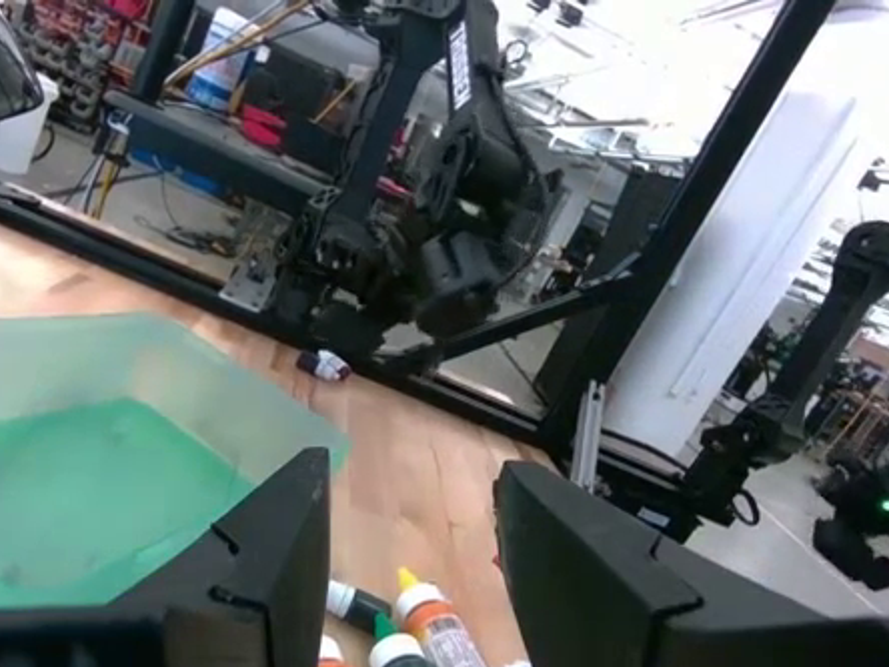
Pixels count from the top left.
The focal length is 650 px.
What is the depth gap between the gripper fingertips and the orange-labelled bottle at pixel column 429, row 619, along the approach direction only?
That'd be 172 millimeters.

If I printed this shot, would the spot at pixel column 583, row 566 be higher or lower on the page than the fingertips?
The spot at pixel column 583, row 566 is lower in the shot.

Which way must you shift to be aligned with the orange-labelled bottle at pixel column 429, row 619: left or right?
That's right.

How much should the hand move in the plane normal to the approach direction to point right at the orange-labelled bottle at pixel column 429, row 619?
Go 24 millimeters to the right and 181 millimeters down.

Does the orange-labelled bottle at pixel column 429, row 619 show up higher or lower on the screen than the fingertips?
The orange-labelled bottle at pixel column 429, row 619 is lower in the image.

